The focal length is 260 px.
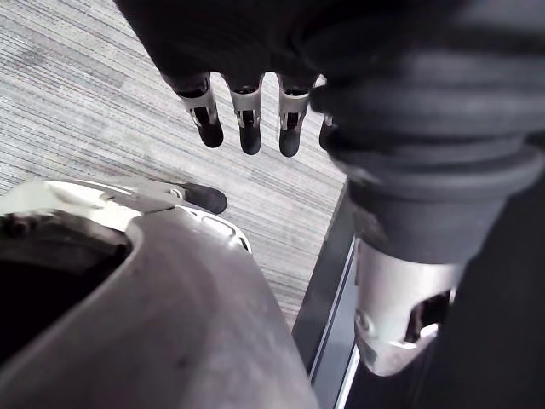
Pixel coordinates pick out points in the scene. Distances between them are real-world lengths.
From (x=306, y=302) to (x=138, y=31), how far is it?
671mm

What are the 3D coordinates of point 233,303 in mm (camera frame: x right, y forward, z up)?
(-17, 97, -34)

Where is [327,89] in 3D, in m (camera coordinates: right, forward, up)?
(0.012, 0.063, 0.030)

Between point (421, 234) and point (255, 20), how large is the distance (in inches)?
2.66

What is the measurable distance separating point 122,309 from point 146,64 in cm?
61.2

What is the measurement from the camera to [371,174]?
6.2 centimetres

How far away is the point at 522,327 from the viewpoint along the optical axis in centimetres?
51.5

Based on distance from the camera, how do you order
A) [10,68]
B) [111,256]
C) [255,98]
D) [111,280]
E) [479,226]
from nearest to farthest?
1. [479,226]
2. [111,280]
3. [111,256]
4. [255,98]
5. [10,68]

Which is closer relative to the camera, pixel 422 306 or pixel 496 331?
pixel 422 306

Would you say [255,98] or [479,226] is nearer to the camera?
[479,226]

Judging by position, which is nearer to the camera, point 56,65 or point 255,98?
point 255,98

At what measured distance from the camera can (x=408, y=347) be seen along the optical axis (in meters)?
0.089

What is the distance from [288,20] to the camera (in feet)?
0.198

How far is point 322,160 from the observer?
0.699 metres

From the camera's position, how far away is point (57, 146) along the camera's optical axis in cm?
49.0

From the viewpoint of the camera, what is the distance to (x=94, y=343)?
7.0cm

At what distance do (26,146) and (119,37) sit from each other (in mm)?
274

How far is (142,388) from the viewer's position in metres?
0.063

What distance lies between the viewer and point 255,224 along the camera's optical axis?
63.7 centimetres

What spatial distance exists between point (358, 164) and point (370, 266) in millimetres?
35

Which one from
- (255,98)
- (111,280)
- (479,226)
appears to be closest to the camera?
(479,226)

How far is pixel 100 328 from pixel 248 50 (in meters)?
0.093

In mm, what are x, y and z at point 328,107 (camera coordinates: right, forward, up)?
(12, 63, 26)
